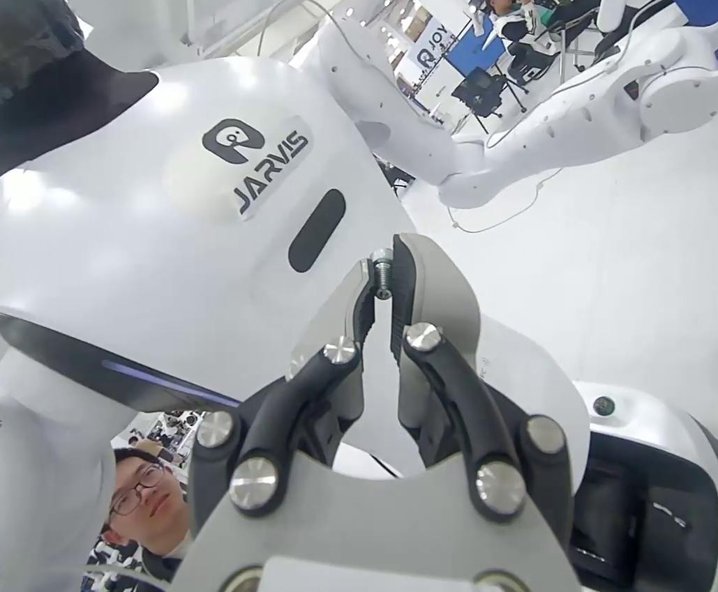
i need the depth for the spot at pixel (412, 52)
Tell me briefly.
The spot at pixel (412, 52) appears at a camera distance of 5049 millimeters.
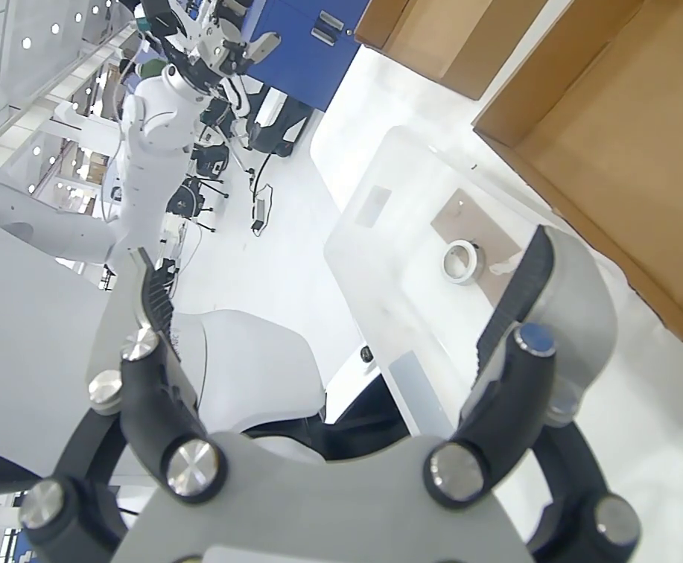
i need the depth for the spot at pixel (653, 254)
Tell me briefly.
The spot at pixel (653, 254) appears at a camera distance of 270 millimeters.
